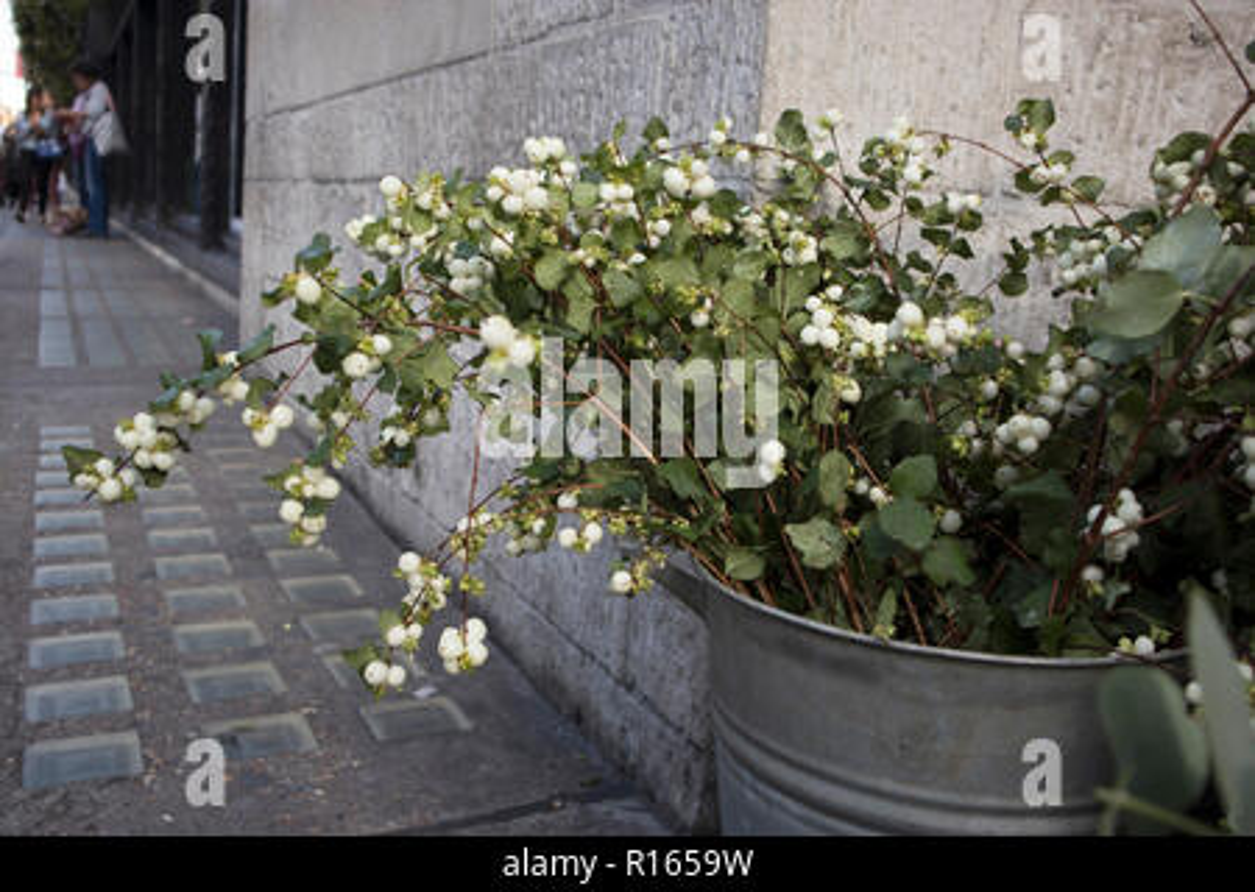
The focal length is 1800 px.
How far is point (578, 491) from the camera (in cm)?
145.3
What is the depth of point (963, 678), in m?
1.252
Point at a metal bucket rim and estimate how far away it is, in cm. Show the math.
Position in the image: (938, 653)
Edges: (704, 581), (1178, 659)
Size in the image = sqrt((1178 - 704)**2 + (659 - 581)**2) = 480 px
Real size ~ 33.4 cm
Depth = focal length * real size / size in the image = 1800 * 33.4 / 480 = 125.2 cm
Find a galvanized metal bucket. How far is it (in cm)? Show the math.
Position in the image: (893, 731)
Edges: (715, 703), (1111, 765)
Size in the image = sqrt((1111 - 715)**2 + (765 - 703)**2) = 401 px
Real size ~ 28.7 cm
Depth = focal length * real size / size in the image = 1800 * 28.7 / 401 = 128.8 cm
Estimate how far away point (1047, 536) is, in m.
1.305
